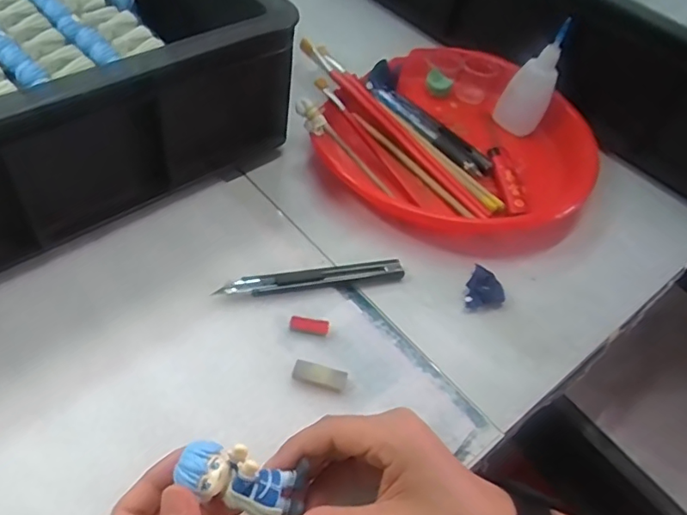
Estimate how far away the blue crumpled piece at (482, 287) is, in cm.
41.6
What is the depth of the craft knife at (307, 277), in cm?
40.3
